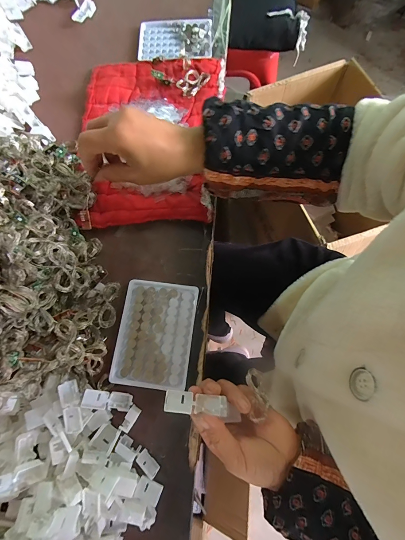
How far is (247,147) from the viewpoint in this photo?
0.271 m

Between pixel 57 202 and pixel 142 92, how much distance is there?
0.259 meters

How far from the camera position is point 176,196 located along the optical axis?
1.275ft

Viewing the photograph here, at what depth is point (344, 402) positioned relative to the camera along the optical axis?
22.0 centimetres

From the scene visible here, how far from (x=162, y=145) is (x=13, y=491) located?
37.9cm

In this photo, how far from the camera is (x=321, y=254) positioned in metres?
0.491

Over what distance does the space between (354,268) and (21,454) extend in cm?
39.2

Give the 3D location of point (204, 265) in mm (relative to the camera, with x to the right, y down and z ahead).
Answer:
(3, -6, 367)

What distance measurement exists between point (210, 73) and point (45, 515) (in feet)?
2.085

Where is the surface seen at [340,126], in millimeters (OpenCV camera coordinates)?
(147, -153, 280)

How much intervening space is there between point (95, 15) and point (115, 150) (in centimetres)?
46.3

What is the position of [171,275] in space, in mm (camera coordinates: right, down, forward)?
(-43, 7, 364)

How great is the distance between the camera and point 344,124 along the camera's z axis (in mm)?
279

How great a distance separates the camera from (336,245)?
57.3cm

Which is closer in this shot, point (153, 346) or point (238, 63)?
point (153, 346)

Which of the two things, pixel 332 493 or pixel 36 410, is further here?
pixel 36 410

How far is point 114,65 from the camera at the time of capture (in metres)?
0.455

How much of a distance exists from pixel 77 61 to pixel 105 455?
0.633 m

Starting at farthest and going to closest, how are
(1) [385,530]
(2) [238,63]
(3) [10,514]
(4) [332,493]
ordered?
(2) [238,63] > (3) [10,514] > (4) [332,493] > (1) [385,530]

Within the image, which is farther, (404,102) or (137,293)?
(137,293)

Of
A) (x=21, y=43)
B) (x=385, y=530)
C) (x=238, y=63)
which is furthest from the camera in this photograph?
(x=238, y=63)

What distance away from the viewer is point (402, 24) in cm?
139.4

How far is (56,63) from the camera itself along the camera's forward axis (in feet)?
1.587
